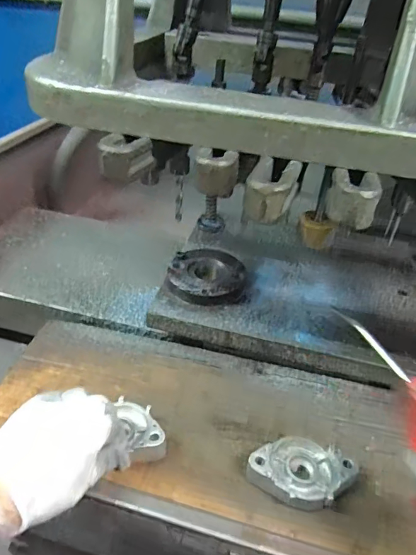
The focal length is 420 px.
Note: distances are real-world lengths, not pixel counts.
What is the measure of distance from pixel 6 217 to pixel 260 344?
58.6 centimetres

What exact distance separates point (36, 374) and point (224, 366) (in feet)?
0.741

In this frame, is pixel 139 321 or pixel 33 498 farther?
pixel 139 321

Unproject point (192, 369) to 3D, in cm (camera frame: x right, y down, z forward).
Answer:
(-1.9, 11.2, 50.7)

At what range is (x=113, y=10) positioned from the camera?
0.980ft

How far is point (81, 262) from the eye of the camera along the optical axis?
69.1 centimetres

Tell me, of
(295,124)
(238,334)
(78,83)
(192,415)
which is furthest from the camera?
(238,334)

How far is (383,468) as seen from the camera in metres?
0.414

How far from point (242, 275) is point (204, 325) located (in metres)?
0.098

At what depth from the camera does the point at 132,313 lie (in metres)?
0.605

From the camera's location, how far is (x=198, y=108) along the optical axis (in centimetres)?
29.7

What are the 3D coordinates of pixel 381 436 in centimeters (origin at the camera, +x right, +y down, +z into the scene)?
(18.2, 16.7, 43.7)

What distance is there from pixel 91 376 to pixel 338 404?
288 mm

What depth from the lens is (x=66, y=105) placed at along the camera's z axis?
12.79 inches

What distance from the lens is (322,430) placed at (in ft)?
1.459

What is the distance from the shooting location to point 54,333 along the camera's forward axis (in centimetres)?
55.3

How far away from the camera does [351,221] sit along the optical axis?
0.910 feet

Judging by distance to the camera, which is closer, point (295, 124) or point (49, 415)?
point (295, 124)

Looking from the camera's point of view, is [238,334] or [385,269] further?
[385,269]

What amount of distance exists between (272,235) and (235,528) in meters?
0.442

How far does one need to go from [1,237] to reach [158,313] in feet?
1.301

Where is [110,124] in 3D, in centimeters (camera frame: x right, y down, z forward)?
(-7.6, -11.8, 32.3)

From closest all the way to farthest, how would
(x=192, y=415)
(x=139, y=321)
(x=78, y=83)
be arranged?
1. (x=78, y=83)
2. (x=192, y=415)
3. (x=139, y=321)
